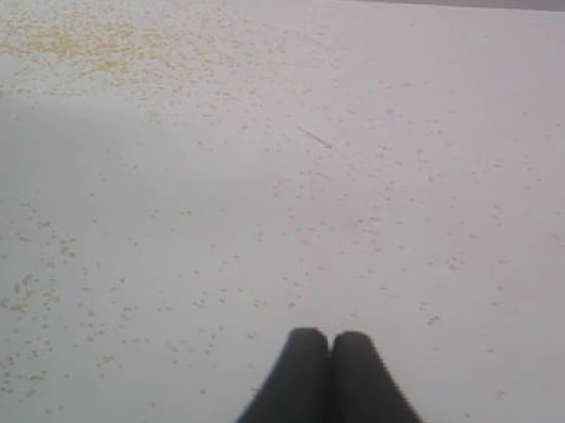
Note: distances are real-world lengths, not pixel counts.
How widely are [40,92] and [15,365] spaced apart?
0.904 ft

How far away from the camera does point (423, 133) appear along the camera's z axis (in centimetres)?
47.9

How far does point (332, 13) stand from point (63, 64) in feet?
0.79

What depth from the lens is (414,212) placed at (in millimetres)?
411

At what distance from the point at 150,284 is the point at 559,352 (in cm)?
20.2

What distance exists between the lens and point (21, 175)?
0.46 m

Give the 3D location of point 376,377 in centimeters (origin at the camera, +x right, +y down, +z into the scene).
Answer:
(1.4, 2.4, 10.5)

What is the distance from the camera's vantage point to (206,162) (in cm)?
46.5

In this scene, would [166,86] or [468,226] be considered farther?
[166,86]

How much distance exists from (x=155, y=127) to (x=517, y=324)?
0.928ft

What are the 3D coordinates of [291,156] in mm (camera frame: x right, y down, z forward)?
(6, -36, 464)

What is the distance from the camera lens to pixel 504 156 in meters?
0.45

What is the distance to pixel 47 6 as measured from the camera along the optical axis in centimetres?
69.5

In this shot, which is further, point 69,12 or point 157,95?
point 69,12

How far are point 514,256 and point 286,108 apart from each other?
209 mm

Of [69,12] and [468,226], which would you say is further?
[69,12]

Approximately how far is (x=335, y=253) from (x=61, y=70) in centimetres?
31.3

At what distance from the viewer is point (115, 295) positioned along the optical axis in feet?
1.21

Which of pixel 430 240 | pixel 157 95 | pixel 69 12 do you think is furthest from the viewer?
pixel 69 12

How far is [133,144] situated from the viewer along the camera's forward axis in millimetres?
485

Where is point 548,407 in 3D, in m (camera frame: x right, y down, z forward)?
(0.112, 0.083, 0.300)

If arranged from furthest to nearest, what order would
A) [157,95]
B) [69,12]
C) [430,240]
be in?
[69,12]
[157,95]
[430,240]

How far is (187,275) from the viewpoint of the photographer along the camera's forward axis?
379 millimetres
